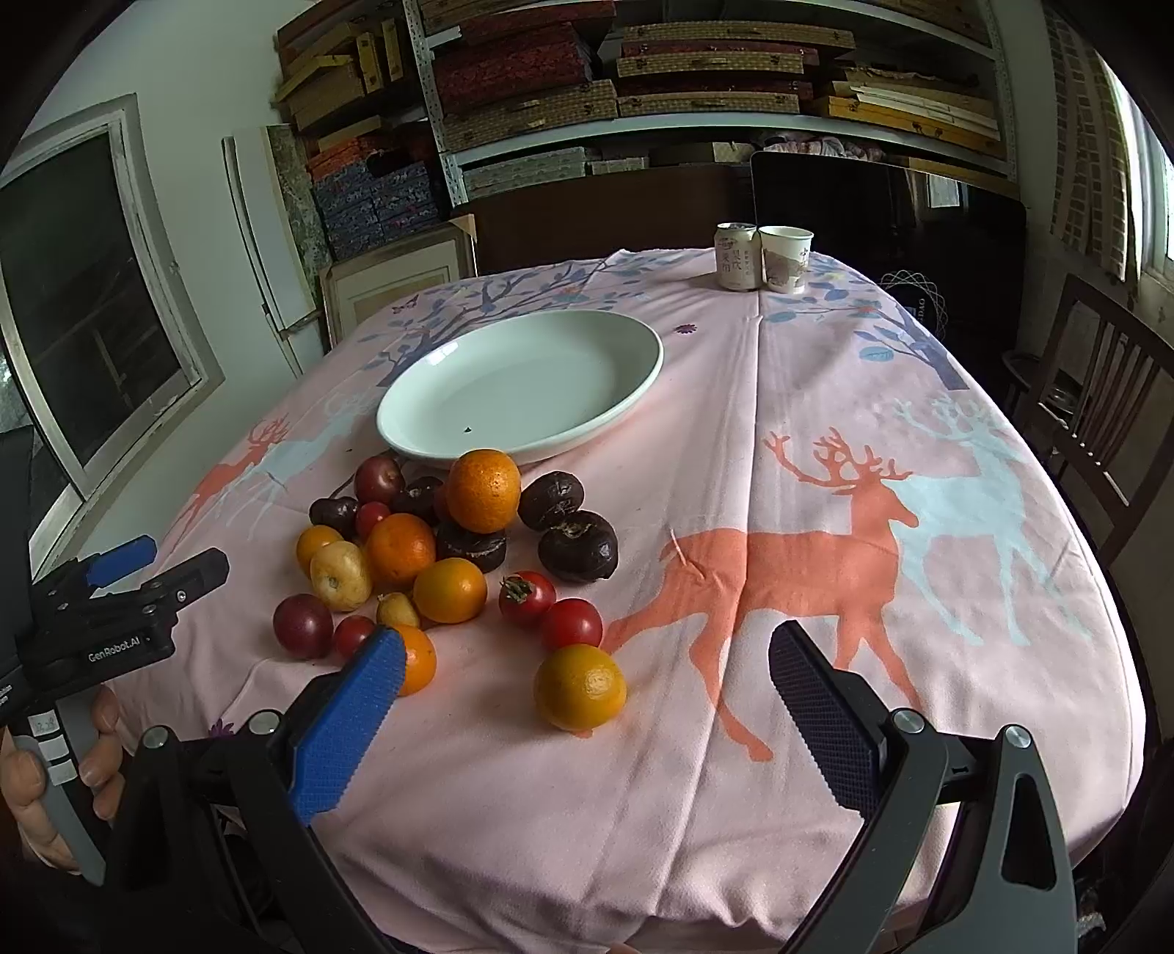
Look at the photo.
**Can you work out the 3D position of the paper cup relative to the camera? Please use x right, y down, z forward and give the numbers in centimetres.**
(24.5, -32.5, 46.7)

